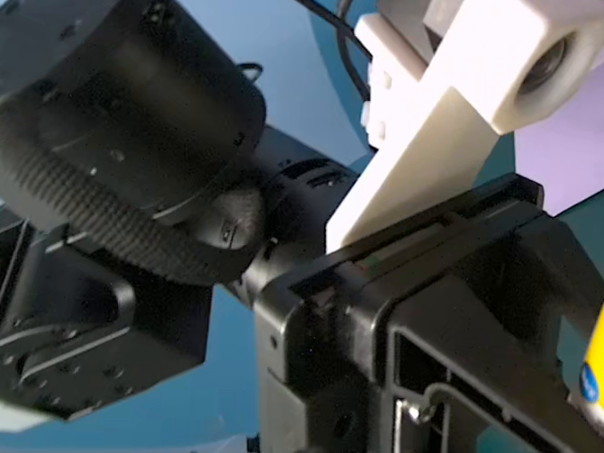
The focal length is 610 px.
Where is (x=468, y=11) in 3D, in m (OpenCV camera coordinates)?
(0.032, -0.040, 0.113)

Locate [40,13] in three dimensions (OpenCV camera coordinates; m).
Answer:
(-0.064, -0.053, 0.183)

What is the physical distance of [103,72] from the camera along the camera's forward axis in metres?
0.17

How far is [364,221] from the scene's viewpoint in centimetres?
15.4

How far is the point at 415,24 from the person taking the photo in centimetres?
12.6

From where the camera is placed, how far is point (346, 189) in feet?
0.62

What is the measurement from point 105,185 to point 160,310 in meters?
0.05

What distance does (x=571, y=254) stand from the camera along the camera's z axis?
16.2cm

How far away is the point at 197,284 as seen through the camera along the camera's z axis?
208mm

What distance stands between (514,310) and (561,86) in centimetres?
6.5

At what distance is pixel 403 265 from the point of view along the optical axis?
0.15 meters

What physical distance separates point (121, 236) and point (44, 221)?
0.02 m

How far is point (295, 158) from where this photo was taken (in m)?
0.21

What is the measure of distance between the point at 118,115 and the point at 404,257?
8.4cm

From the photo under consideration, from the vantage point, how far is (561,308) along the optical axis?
0.503ft

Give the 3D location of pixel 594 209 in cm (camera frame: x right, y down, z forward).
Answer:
(19.8, -0.9, 38.4)
